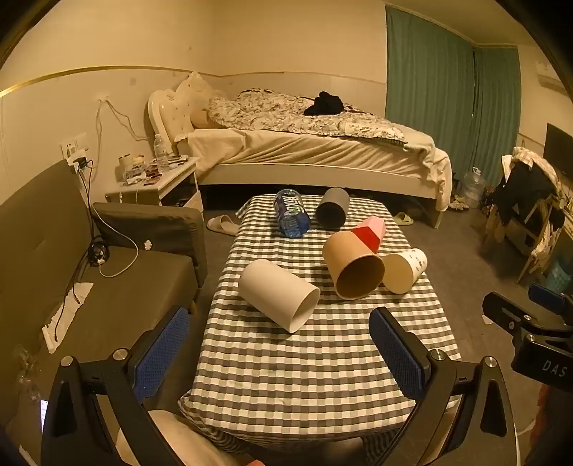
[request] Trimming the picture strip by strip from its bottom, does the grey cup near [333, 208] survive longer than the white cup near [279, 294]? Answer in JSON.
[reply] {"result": "yes"}
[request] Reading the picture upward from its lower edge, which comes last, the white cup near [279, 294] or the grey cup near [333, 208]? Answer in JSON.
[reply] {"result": "the grey cup"}
